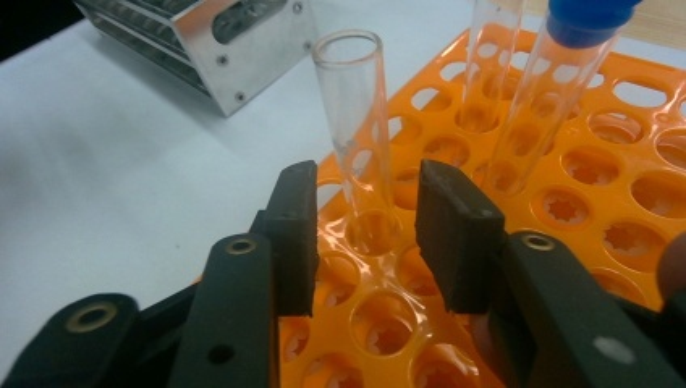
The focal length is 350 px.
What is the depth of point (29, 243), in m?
0.218
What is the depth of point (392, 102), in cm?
16.0
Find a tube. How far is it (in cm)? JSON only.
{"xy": [348, 50], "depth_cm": 7.7}
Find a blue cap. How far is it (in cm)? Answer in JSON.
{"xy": [584, 21], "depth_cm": 6.5}
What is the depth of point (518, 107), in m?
0.093
